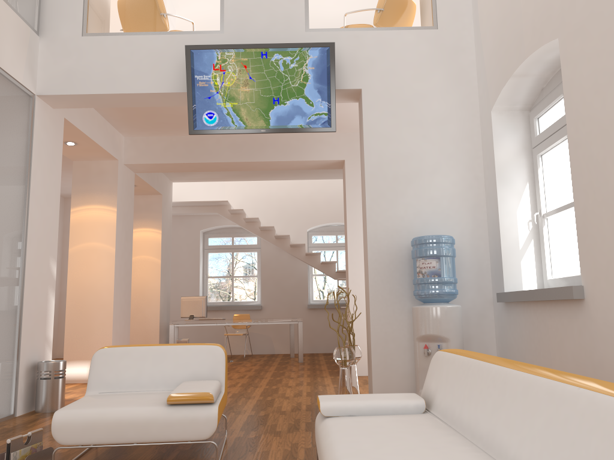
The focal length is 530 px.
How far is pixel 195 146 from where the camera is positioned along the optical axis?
24.9 feet

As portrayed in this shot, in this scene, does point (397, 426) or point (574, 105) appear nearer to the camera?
point (397, 426)

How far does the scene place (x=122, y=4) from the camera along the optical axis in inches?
209

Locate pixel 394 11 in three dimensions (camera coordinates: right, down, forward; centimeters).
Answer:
(87, -218, 528)

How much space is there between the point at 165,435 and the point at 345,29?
4038 mm

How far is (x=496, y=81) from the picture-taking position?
4.62 meters

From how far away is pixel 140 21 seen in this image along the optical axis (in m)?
5.28

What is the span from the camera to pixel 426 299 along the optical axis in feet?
14.7

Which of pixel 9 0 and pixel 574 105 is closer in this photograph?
pixel 574 105

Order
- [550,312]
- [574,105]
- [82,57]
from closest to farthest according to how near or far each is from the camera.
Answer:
1. [574,105]
2. [550,312]
3. [82,57]

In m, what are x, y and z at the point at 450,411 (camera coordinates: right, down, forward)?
(0.64, 0.82, 2.39)

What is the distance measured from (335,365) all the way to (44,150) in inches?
213

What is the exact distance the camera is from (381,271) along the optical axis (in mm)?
4872

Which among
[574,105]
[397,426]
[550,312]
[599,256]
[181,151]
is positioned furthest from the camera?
[181,151]

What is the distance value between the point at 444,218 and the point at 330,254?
855cm

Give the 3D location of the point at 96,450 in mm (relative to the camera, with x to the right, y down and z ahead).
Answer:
(-1375, 1441, 3469)

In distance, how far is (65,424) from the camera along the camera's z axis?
2.94 m

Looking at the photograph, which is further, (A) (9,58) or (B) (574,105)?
(A) (9,58)

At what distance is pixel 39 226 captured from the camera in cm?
516

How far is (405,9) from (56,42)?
346 cm

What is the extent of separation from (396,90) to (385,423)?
3.56 m

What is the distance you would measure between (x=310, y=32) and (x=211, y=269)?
29.6 ft

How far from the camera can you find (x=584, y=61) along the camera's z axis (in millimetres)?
3165
